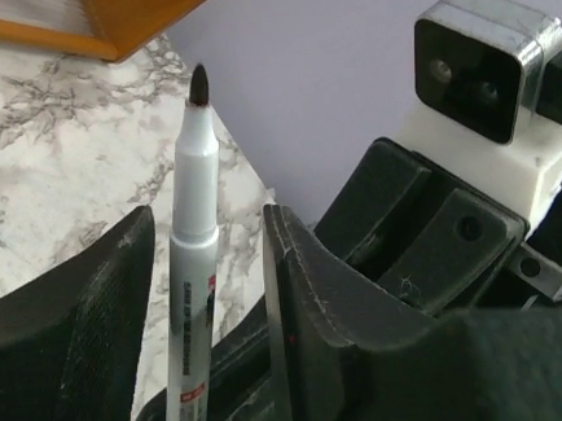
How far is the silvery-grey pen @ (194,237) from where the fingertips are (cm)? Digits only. 3.7
